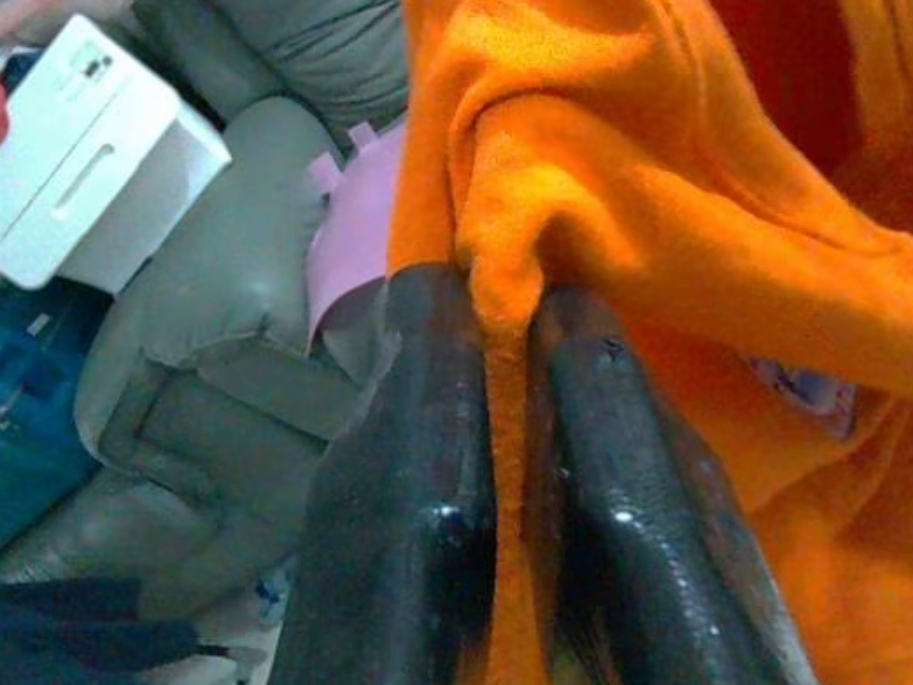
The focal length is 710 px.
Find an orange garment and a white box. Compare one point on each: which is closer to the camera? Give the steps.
Orange garment: pixel (770, 181), depth ≈ 10.0 cm
White box: pixel (104, 160), depth ≈ 94.7 cm
Comparison: 10.0 < 94.7
Answer: orange garment
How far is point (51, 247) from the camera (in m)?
0.955
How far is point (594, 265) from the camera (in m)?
0.088
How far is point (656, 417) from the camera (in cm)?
6.5
